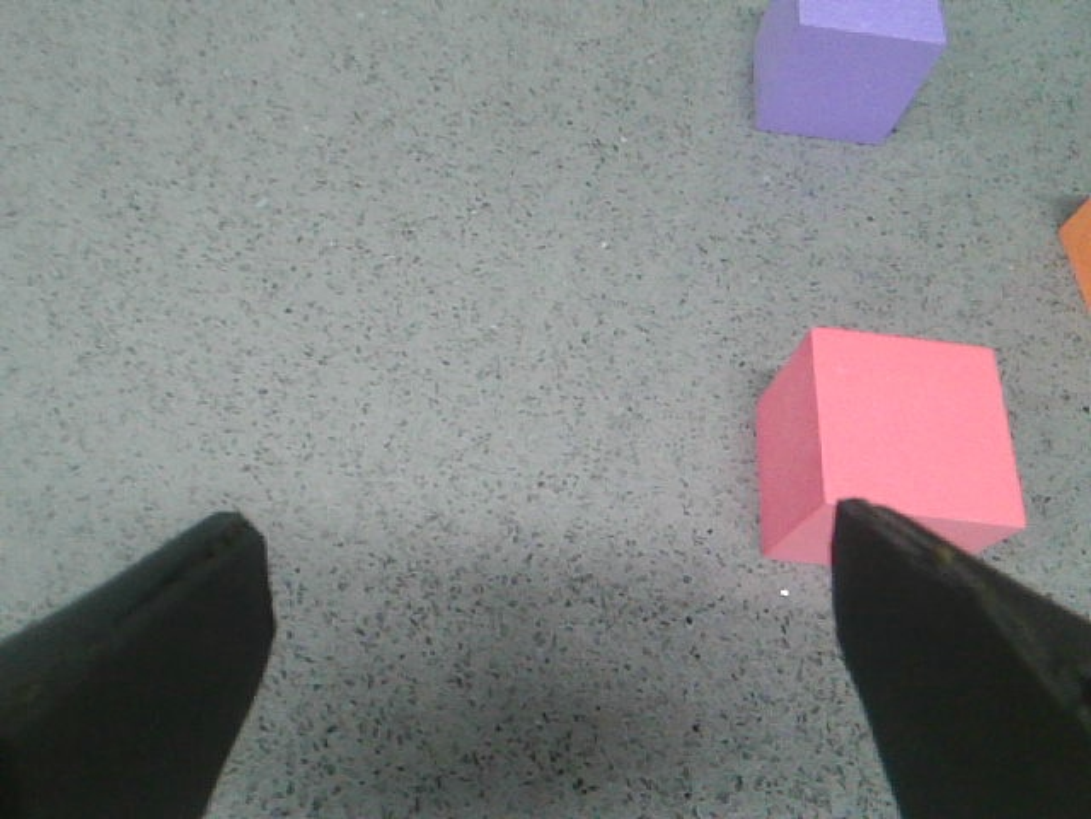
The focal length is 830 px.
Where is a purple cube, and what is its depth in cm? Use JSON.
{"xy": [848, 63], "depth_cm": 35.5}
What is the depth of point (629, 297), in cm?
34.1
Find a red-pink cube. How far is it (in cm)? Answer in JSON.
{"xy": [890, 441], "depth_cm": 25.2}
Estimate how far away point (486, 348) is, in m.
0.32
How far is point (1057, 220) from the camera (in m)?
0.38
